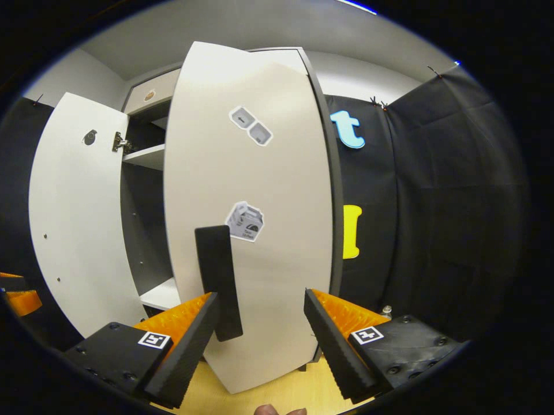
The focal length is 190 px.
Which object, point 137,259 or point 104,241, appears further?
point 137,259

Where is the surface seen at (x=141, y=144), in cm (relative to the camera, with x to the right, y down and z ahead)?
(-40.8, -22.6, 42.4)

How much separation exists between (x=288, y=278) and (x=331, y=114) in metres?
1.086

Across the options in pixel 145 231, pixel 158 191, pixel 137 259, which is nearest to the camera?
pixel 137 259

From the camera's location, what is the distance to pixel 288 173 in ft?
0.932

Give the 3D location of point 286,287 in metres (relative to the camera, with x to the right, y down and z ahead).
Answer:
(0.019, 0.151, 0.284)

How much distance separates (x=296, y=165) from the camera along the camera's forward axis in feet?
0.950

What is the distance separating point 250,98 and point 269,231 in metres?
0.252

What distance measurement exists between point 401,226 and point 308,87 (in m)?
1.023

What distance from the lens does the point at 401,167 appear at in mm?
928

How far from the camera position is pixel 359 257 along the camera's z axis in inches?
38.14

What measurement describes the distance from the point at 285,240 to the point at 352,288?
96.3 cm

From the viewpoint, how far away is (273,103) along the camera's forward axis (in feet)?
0.906

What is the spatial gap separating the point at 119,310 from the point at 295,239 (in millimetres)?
466

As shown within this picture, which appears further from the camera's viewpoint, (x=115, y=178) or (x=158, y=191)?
(x=158, y=191)

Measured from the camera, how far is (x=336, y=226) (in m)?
0.310

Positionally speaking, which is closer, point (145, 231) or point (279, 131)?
point (279, 131)

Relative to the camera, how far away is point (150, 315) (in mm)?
356

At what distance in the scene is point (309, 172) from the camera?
0.975ft

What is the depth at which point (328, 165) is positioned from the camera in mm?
308

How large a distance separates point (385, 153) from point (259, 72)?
3.348 ft

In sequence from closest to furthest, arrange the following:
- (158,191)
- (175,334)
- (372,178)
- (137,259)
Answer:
(175,334), (137,259), (158,191), (372,178)

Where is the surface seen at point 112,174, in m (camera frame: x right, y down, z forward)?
(-0.401, -0.097, 0.312)
